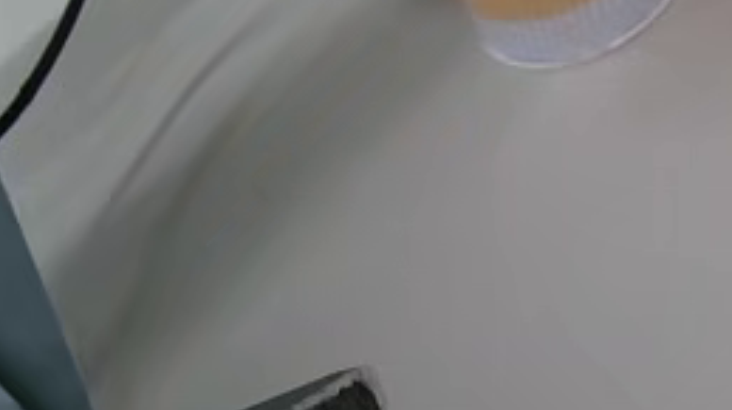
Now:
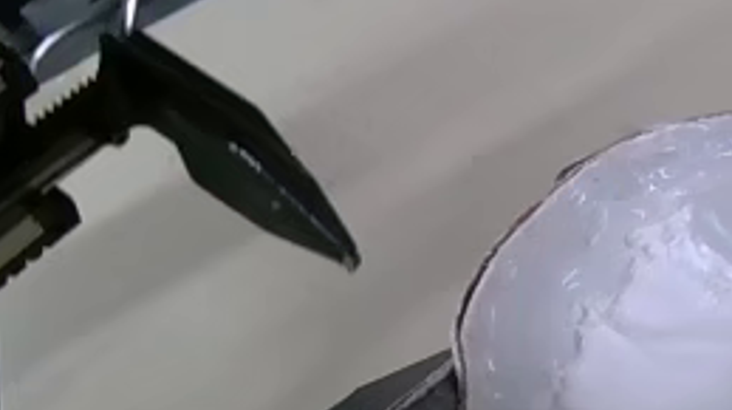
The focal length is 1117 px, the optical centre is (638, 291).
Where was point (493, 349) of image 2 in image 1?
moved
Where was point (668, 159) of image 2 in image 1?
moved
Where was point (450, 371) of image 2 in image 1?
on the gripper
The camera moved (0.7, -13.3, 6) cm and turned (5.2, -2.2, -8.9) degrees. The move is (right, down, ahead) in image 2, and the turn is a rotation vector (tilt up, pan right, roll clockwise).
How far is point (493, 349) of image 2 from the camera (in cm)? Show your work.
In image 1: it moved, so can't triangulate
Depth ≈ 10.1 cm
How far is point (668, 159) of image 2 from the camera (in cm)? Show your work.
In image 1: it moved, so can't triangulate
Depth ≈ 11.2 cm
